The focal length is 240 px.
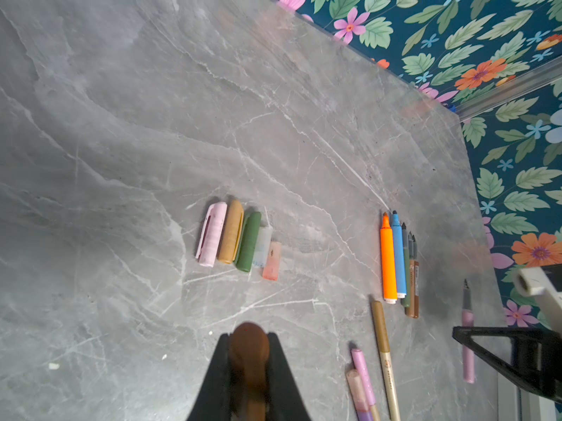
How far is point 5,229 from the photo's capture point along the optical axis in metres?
0.133

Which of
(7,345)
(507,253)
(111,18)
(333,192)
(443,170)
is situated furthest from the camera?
(507,253)

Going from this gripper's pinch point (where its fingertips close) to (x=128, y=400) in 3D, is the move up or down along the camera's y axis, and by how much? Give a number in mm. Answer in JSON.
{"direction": "down", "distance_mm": 77}

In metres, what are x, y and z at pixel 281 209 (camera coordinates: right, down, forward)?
(-0.002, -0.001, 0.275)

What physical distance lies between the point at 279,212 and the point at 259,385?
211 millimetres

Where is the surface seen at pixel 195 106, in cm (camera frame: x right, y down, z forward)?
(-8.9, -10.1, 23.5)

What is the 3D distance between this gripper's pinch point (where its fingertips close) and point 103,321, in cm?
13.5

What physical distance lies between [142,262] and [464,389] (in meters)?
0.543

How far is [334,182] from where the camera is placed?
0.341 meters

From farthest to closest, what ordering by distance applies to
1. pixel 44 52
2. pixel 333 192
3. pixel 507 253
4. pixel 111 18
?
1. pixel 507 253
2. pixel 333 192
3. pixel 111 18
4. pixel 44 52

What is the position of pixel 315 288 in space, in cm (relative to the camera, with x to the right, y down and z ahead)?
(3.8, 8.6, 28.2)

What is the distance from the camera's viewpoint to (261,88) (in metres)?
0.295

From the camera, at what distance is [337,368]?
10.91 inches

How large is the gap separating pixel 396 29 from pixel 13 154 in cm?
58.1

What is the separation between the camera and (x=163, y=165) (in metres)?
0.203

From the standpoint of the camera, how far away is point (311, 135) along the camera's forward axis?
333 millimetres

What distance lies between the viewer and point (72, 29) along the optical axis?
0.588 feet

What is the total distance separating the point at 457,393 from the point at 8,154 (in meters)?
0.631

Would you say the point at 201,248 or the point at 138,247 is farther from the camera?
the point at 201,248

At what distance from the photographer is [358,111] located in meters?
0.416

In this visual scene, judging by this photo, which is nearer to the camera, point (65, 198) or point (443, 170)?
point (65, 198)

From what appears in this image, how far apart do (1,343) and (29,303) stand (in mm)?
24

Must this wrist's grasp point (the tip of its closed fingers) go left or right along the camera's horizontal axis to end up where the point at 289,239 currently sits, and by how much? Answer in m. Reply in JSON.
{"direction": "right", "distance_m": 0.021}

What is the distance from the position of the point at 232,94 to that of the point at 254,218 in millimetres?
138

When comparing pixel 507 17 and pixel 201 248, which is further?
pixel 507 17

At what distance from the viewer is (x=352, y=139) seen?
38.9cm

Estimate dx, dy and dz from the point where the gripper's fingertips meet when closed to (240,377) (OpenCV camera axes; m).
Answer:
(0.001, -0.006, -0.024)
